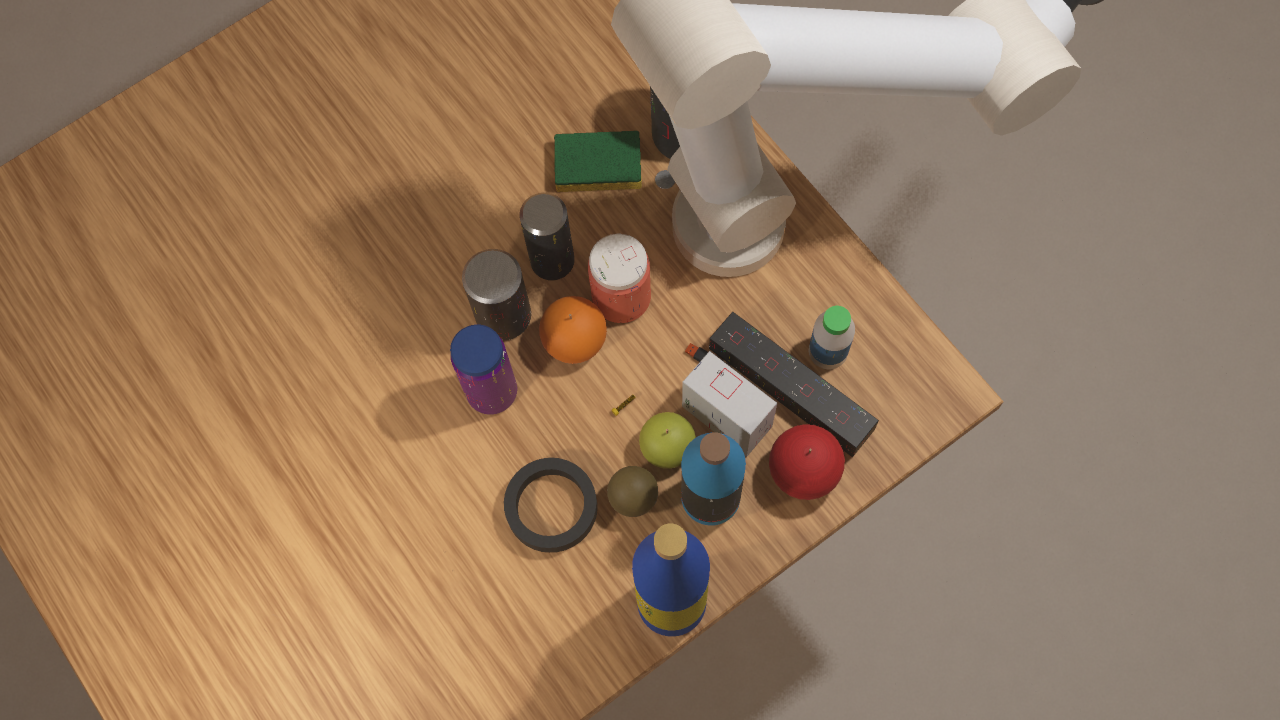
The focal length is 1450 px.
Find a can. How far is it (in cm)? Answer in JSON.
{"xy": [497, 292], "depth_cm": 158.7}
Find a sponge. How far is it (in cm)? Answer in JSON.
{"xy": [597, 161], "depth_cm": 174.8}
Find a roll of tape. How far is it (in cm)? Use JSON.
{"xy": [538, 472], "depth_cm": 162.1}
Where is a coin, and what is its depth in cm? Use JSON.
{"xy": [664, 180], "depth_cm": 176.3}
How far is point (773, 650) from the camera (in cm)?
246.5
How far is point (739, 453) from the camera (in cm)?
149.2
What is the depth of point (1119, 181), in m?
2.751
